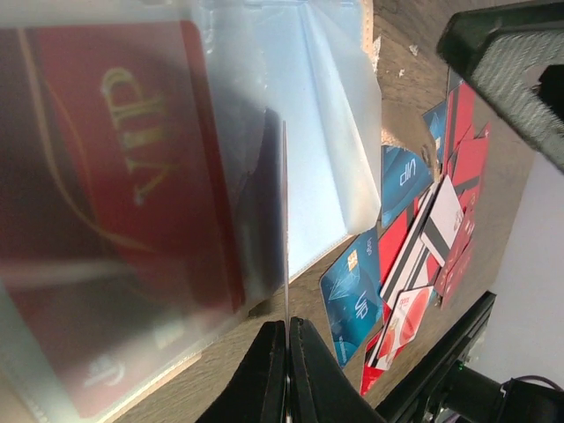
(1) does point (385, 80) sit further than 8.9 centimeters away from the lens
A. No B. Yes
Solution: B
